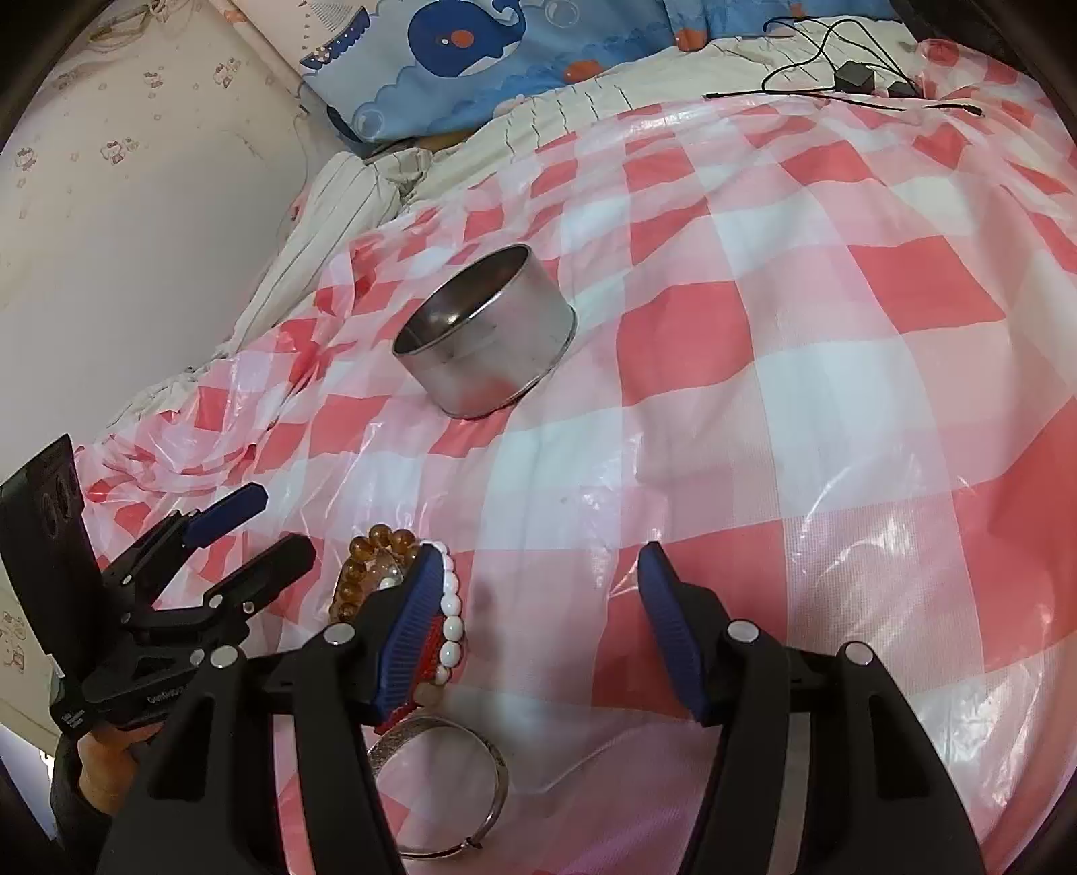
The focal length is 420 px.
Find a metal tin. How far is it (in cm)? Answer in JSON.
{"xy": [495, 329], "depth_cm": 18.8}
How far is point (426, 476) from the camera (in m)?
0.208
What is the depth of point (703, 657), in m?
0.070
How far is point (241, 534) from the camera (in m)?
0.308
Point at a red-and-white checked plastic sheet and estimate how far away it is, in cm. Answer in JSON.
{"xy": [816, 375], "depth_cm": 11.1}
